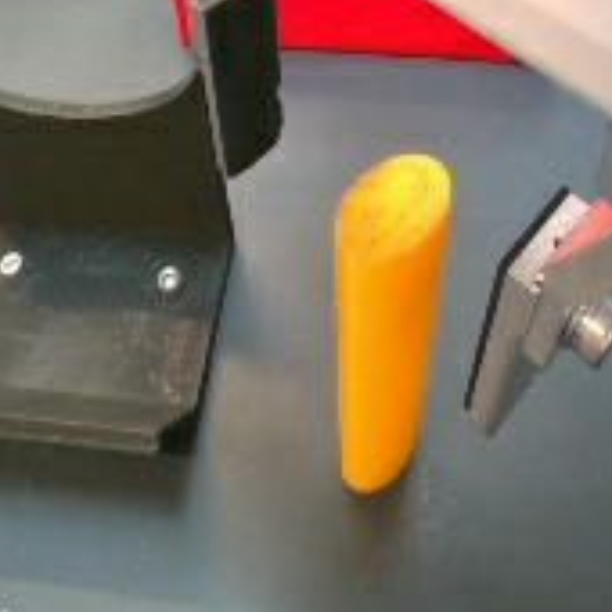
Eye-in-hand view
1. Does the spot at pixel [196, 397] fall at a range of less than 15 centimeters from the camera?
Nope.
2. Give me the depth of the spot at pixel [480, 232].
27 centimeters.
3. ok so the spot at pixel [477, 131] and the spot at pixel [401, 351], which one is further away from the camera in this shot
The spot at pixel [477, 131].
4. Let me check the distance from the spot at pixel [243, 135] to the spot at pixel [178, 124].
7 centimeters.
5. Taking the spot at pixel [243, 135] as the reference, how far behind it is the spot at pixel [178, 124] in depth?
5 centimeters.
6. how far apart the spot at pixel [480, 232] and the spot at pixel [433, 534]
12 centimeters.
